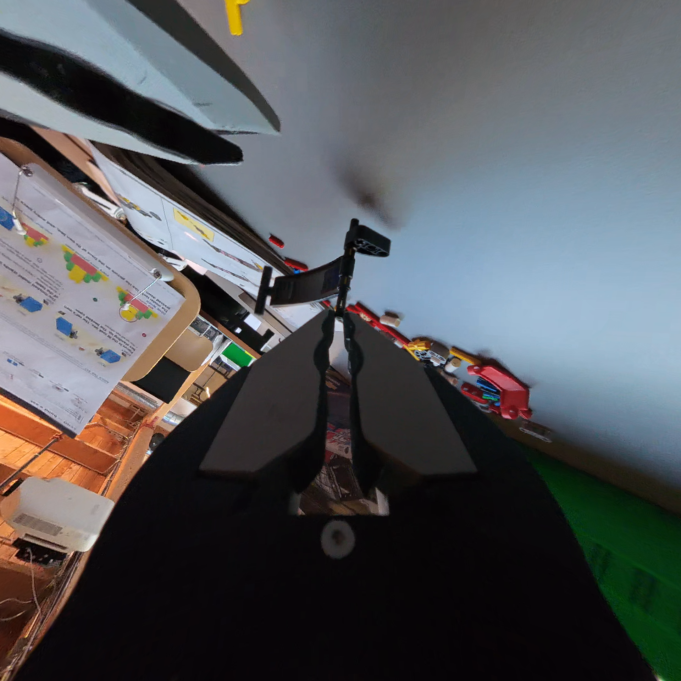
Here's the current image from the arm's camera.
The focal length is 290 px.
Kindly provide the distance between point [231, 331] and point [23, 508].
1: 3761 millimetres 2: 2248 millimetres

2

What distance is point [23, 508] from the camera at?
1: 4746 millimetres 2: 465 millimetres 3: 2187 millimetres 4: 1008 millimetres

3

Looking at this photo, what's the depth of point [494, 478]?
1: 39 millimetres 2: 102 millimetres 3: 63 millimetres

3

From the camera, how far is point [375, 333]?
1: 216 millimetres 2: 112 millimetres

2

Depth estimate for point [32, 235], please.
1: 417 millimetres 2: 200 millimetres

1

